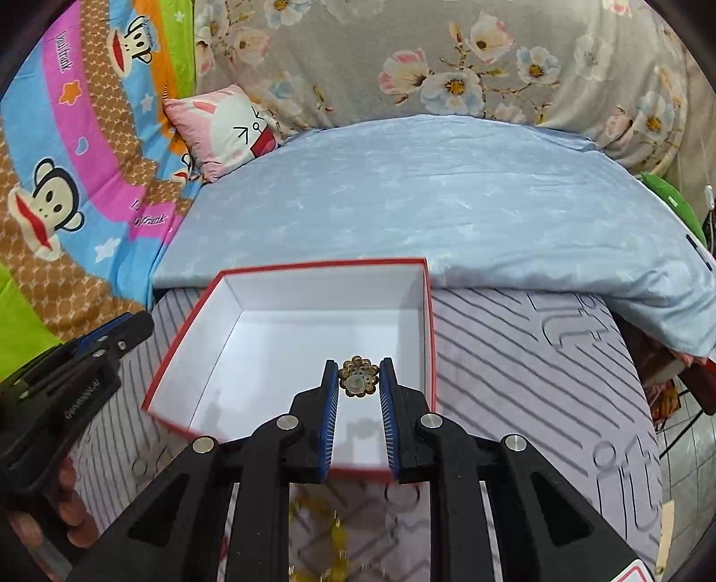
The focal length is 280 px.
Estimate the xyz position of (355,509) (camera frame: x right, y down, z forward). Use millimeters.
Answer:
(-3, 150, 159)

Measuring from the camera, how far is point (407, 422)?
0.077m

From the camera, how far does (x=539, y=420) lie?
0.178 m

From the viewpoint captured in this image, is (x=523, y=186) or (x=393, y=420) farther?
(x=523, y=186)

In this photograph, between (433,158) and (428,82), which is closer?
(433,158)

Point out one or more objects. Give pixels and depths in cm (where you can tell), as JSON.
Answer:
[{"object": "tiled floor", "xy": [685, 448]}, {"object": "pink rabbit pillow", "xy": [224, 130], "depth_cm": 67.5}, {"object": "red box", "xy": [287, 314], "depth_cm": 31.4}, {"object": "floral grey cloth", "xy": [448, 54]}, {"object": "flower brooch", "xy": [358, 376], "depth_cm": 12.4}]

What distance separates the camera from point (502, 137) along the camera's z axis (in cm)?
64.6

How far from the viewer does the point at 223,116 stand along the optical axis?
2.168 ft

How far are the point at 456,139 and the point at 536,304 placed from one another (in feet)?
2.021

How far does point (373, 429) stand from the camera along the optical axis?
0.668 ft

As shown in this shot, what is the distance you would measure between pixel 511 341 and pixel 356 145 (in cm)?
68.4

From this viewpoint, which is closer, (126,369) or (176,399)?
(176,399)

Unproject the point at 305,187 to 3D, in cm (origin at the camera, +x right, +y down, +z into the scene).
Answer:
(-10.6, -22.2, 50.5)

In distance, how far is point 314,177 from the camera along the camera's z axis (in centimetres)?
54.1

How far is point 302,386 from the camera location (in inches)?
9.56

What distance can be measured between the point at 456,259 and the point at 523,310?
0.305 feet

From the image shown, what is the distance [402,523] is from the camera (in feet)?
0.481

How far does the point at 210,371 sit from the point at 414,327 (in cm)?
22.3
